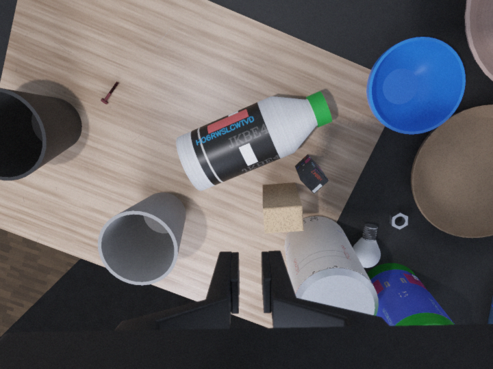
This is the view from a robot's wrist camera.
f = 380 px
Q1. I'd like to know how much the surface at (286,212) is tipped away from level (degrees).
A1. 0 degrees

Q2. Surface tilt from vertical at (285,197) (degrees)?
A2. 0 degrees

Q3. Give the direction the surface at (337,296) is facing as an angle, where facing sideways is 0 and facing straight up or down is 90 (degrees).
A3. 90 degrees

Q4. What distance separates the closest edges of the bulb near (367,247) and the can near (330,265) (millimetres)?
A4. 4mm

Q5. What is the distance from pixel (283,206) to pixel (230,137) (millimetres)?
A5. 75mm

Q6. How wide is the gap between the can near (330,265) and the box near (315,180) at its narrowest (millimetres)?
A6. 41mm

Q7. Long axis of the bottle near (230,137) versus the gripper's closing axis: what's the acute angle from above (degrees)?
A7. 22 degrees

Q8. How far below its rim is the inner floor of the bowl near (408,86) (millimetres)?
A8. 39mm

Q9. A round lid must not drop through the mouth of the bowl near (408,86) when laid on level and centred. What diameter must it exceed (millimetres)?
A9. 76mm

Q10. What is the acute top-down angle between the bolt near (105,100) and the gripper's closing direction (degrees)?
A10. 49 degrees

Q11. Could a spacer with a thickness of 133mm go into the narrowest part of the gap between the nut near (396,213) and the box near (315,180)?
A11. no

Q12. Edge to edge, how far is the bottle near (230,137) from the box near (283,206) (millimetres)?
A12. 25mm

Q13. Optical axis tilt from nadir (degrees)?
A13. 15 degrees

